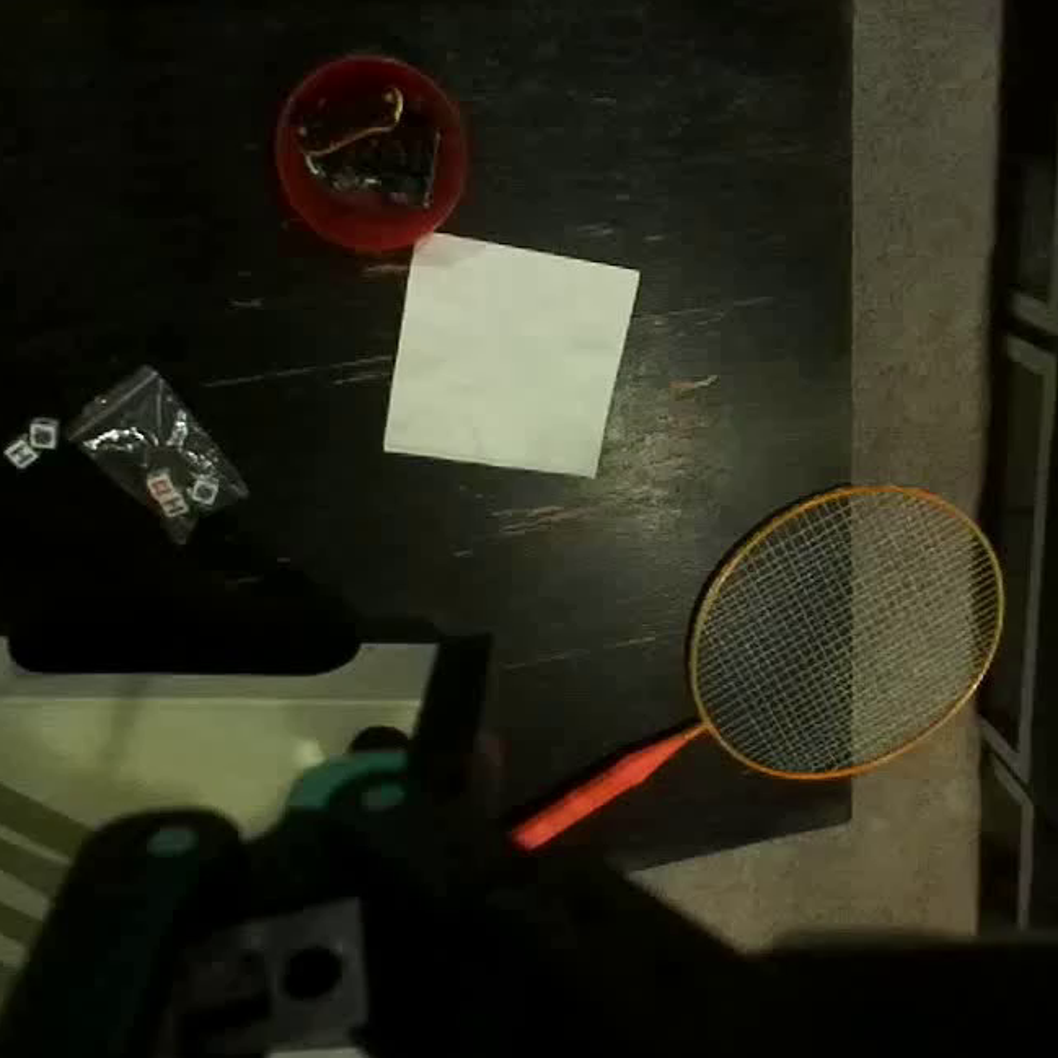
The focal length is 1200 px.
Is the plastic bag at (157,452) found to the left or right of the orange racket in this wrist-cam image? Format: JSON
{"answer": "left"}
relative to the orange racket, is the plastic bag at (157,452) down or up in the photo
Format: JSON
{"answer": "up"}
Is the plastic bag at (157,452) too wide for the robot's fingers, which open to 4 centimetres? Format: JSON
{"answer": true}
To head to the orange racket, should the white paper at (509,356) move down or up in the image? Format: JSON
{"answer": "down"}
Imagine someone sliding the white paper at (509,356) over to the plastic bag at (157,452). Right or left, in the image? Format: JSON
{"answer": "left"}
